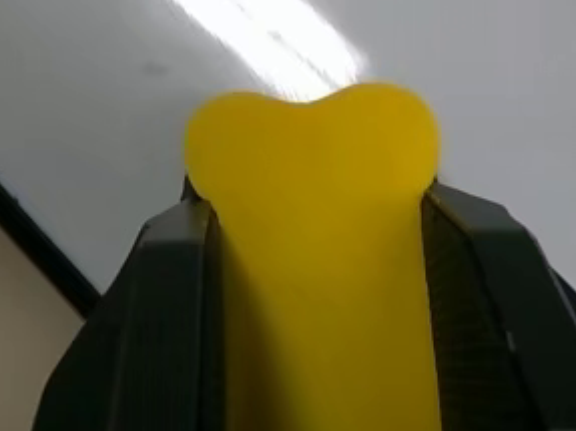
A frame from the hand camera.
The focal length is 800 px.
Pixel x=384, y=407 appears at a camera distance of 90 millimetres.
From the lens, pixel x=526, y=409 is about 66 millimetres away.
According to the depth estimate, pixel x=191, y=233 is 84 millimetres from the camera.
